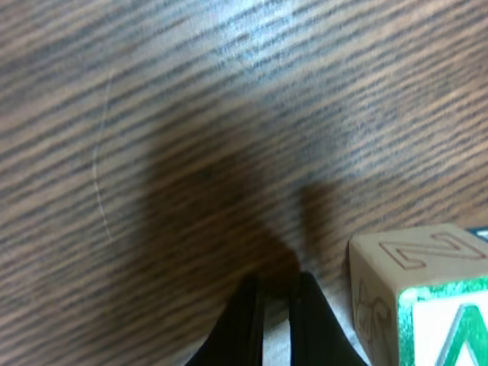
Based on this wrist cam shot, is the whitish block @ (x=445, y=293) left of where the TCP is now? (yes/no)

no

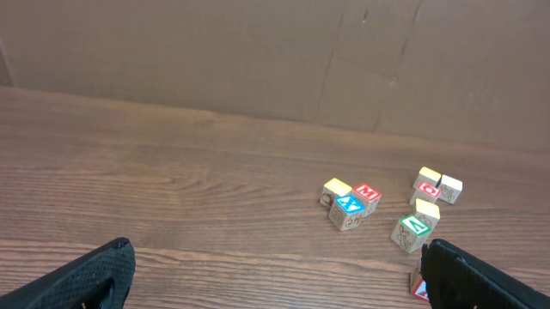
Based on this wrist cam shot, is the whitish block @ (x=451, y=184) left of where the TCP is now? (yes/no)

no

